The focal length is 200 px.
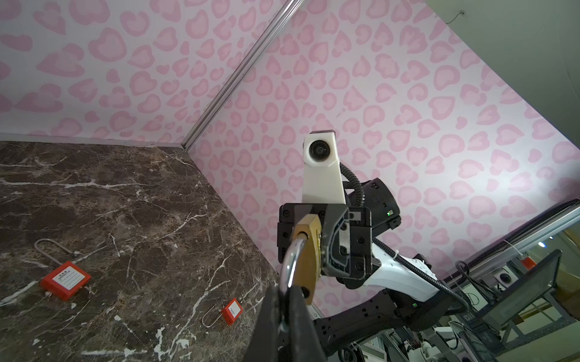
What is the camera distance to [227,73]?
764 millimetres

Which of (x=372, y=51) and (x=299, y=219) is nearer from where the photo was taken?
(x=299, y=219)

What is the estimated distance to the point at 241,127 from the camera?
0.844 meters

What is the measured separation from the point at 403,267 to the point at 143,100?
77.3 cm

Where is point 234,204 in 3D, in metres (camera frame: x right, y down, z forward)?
(-0.251, 0.097, 0.894)

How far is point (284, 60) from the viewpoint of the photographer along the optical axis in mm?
767

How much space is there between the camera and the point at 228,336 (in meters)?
0.489

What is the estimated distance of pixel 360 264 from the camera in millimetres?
208

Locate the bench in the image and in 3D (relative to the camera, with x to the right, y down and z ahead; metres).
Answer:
(124, 204), at (-0.414, 0.054, 0.492)

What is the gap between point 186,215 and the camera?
62.2 centimetres

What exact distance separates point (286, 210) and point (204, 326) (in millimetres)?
407

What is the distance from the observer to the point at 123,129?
2.012 ft

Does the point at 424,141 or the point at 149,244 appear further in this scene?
the point at 424,141

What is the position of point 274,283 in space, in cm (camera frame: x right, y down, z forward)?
(-6.0, 34.7, 73.9)

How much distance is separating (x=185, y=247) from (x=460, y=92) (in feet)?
3.054

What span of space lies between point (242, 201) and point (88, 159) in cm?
51.1

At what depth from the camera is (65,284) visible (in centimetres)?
31.2

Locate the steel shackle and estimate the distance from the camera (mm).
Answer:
(290, 266), 101 mm

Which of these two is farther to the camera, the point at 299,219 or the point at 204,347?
the point at 204,347
